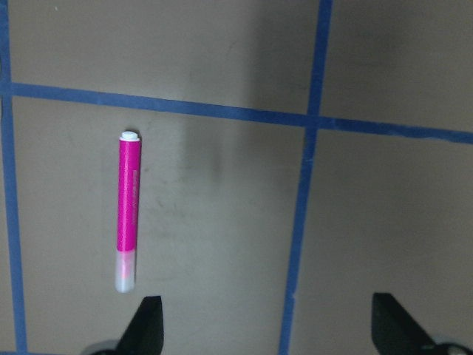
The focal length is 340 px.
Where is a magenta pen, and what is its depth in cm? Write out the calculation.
Location: (130, 144)
Opposite edges: (118, 211), (138, 212)
Size in the image = sqrt((138 - 118)^2 + (212 - 211)^2) = 20 px
True size: about 1.5 cm
Distance from the camera = focal length * true size / size in the image = 340 * 1.5 / 20 = 25.5 cm
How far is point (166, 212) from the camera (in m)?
0.282
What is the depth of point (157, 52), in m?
0.256
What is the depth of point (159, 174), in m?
0.275
